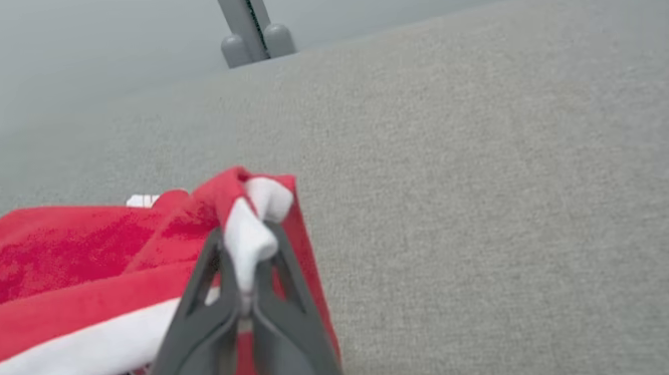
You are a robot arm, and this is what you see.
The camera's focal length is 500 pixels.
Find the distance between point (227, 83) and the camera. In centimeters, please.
41.3 centimetres
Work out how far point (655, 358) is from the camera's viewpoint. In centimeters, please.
20.1 centimetres
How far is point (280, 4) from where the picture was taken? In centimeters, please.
71.7 centimetres
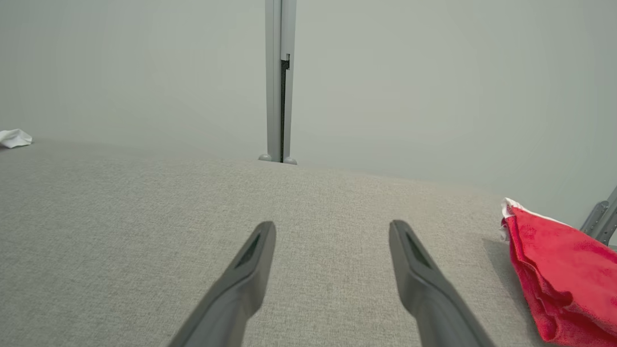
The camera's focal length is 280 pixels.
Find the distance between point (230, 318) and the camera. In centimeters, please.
6.5 centimetres
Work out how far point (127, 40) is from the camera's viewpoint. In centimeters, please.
73.6 centimetres
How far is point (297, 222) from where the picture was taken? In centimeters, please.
30.1 centimetres
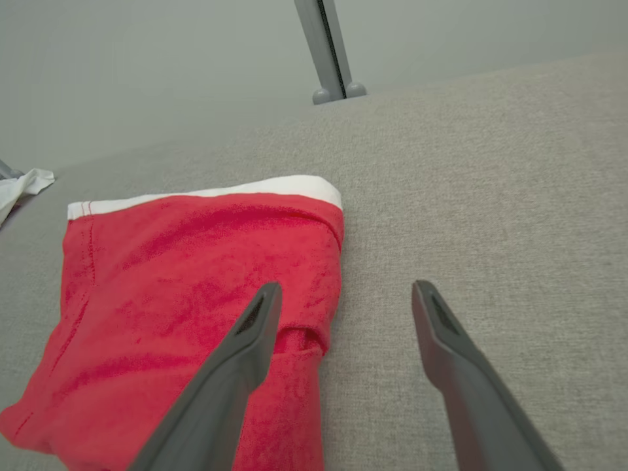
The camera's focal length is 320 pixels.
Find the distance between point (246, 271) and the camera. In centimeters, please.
16.3 centimetres
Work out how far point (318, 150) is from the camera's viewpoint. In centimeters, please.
28.7 centimetres
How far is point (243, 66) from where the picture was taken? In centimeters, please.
66.8 centimetres
